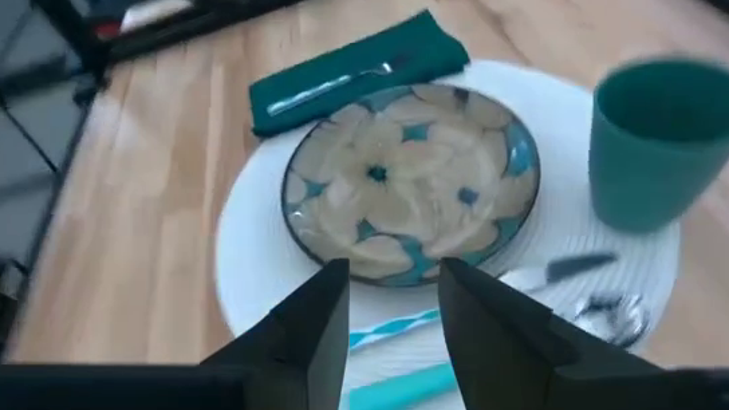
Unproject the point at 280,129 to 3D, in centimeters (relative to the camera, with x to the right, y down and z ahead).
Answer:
(-9.1, -8.2, 46.5)

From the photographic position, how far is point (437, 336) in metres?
0.299

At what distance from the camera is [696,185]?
0.251m

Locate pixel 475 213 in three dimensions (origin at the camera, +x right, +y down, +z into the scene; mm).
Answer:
(85, 7, 340)

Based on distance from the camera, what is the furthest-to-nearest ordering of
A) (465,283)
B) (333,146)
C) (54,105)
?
1. (54,105)
2. (333,146)
3. (465,283)

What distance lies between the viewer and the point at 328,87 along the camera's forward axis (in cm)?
48.1

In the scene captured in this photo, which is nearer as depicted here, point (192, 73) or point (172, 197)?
point (172, 197)

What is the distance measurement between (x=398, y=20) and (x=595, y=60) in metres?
0.240

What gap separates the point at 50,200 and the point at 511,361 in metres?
0.590

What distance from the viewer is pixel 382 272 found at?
1.045 ft

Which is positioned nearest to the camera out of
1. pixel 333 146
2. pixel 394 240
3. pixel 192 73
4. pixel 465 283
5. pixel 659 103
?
pixel 465 283

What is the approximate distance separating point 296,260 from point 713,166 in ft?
0.933

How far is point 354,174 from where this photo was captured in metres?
0.395

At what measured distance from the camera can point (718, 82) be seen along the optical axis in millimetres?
250

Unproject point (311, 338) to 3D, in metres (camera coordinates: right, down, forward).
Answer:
(-0.008, 0.020, 0.064)

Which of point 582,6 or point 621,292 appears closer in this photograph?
point 621,292

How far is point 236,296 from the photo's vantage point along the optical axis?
0.358 metres

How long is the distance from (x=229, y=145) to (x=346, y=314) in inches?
16.94

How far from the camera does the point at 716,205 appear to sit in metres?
0.313

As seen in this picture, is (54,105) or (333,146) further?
(54,105)

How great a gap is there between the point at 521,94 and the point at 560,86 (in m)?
0.035

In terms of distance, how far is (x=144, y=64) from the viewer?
64.4 cm

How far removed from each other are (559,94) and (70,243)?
515mm
